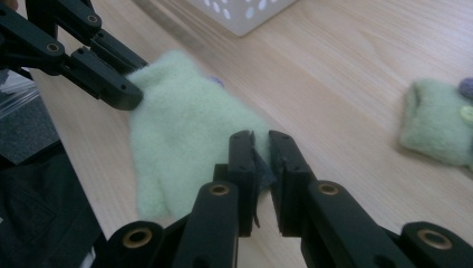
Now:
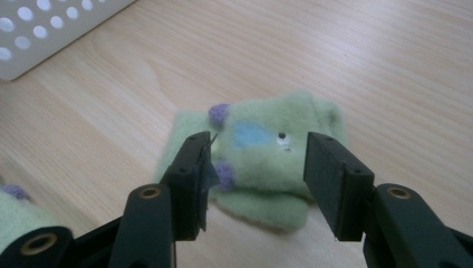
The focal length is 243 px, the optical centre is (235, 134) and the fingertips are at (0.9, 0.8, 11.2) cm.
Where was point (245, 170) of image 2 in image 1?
out of view
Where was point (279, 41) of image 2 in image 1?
out of view
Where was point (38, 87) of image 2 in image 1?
[263, 44]
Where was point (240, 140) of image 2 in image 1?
out of view
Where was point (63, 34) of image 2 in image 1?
[283, 1]
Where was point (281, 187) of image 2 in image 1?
out of view
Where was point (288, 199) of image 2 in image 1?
out of view
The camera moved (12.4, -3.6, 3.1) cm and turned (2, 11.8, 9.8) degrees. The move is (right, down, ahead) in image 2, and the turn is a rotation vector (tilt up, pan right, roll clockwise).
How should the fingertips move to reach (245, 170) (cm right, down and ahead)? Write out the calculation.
Match in image 1: out of view, so can't triangulate
Depth by eye ≈ 13.2 cm
Right of the camera = (x - centre x) × depth / focal length = (245 - 235) × 13.2 / 243 = 0.5 cm
Down from the camera = (y - centre y) × depth / focal length = (170 - 134) × 13.2 / 243 = 2.0 cm
Offset = (right, down, depth) - fingertips = (0.5, 2.0, 13.2) - (0.9, 0.8, 11.2) = (-0.4, 1.2, 2.0) cm
If I closed now, would that point be between the fingertips? no
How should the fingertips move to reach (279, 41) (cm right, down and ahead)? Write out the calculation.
Match in image 1: out of view, so can't triangulate
Depth by eye ≈ 21.6 cm
Right of the camera = (x - centre x) × depth / focal length = (279 - 235) × 21.6 / 243 = 3.9 cm
Down from the camera = (y - centre y) × depth / focal length = (41 - 134) × 21.6 / 243 = -8.3 cm
Offset = (right, down, depth) - fingertips = (3.9, -8.3, 21.6) - (0.9, 0.8, 11.2) = (3.0, -9.1, 10.4) cm
If I closed now, would that point be between the fingertips? no
